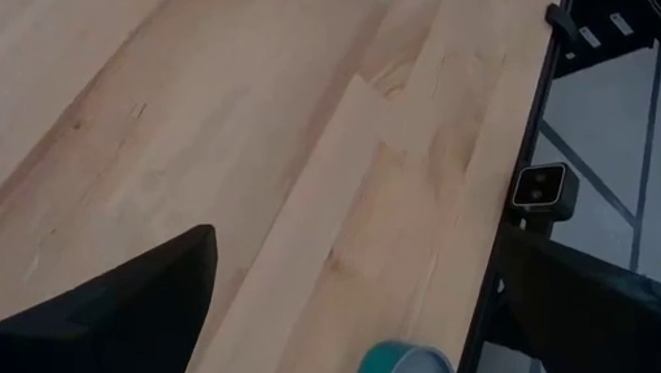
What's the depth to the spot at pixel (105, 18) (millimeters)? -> 244 millimeters or so.
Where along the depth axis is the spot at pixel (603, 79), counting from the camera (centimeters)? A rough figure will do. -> Approximately 228 centimeters.
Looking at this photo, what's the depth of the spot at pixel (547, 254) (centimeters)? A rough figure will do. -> Estimated at 9 centimeters.
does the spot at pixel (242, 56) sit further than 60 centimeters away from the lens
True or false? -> false
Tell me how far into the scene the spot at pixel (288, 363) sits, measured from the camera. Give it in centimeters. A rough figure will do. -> About 27 centimeters.
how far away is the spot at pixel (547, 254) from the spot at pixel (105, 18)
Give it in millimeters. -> Looks like 263 millimeters.
